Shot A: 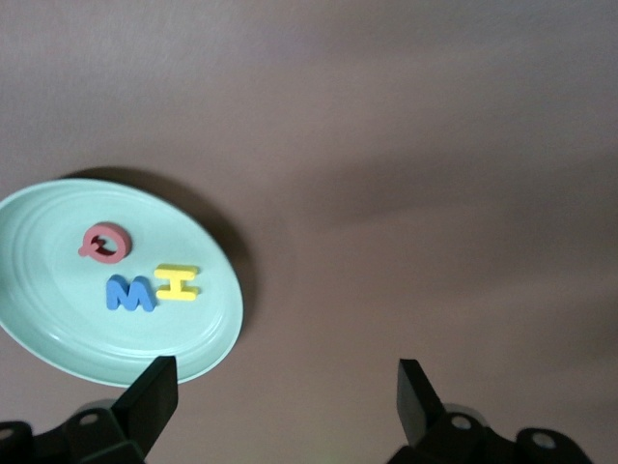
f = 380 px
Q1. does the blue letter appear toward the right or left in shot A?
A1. Left

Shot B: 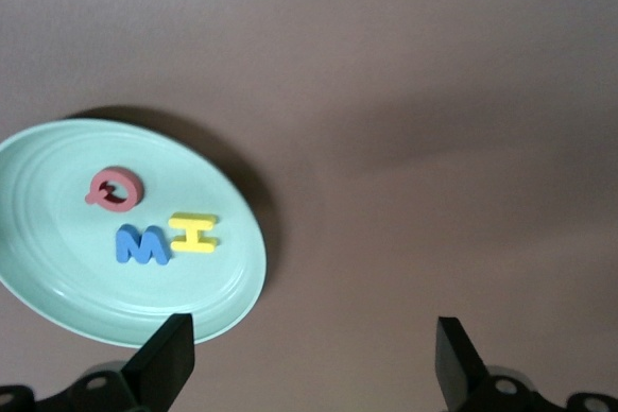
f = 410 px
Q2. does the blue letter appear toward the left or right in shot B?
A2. Left

